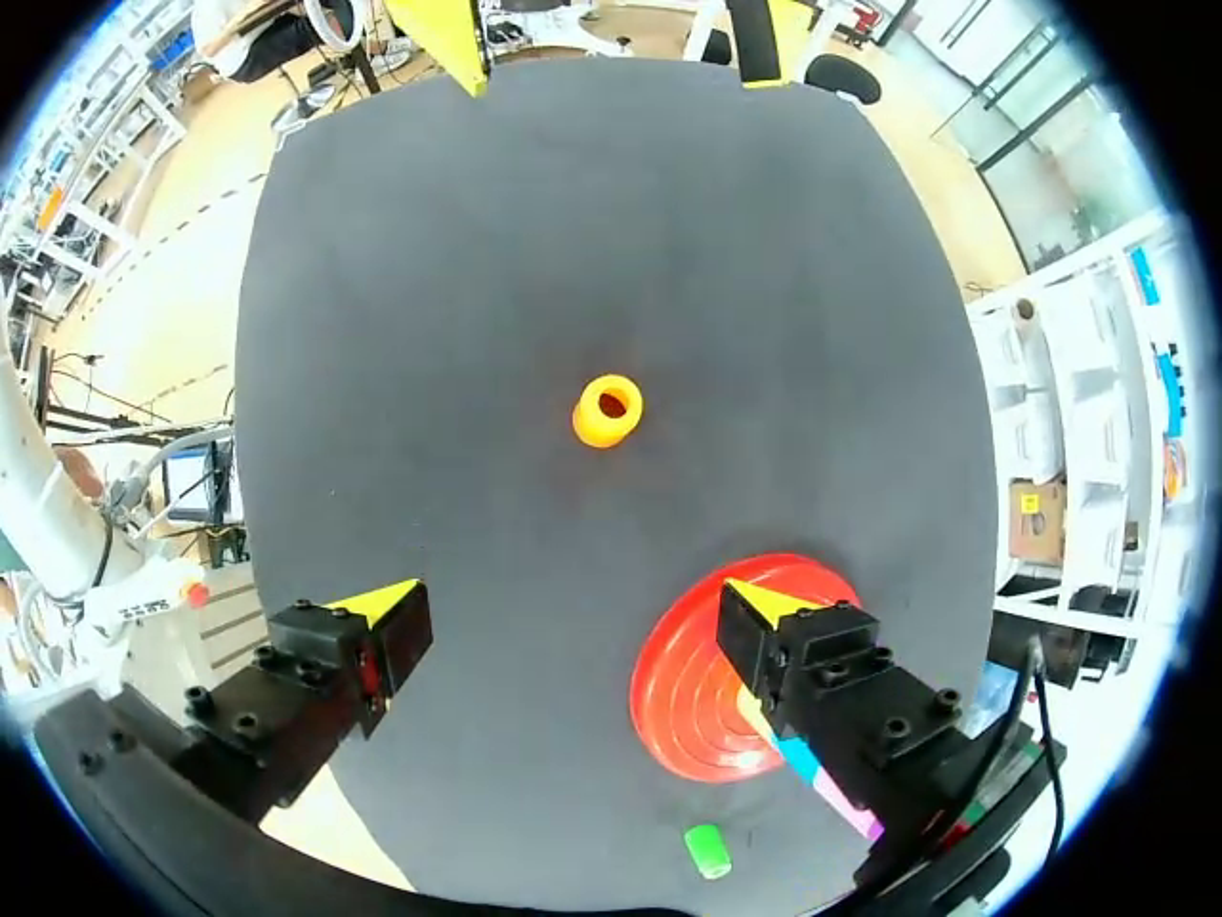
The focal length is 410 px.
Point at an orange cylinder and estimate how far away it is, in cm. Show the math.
Pixel: (608, 409)
Edge pixels: (584, 389), (627, 432)
Apparent span = √((627 - 584)² + (432 - 389)²) = 61 px
Physical span ≈ 2.7 cm
Distance = focal length · physical span / apparent span = 410 · 2.7 / 61 = 18.1 cm
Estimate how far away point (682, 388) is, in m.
0.235
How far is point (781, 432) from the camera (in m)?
0.237
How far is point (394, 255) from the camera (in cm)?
22.9
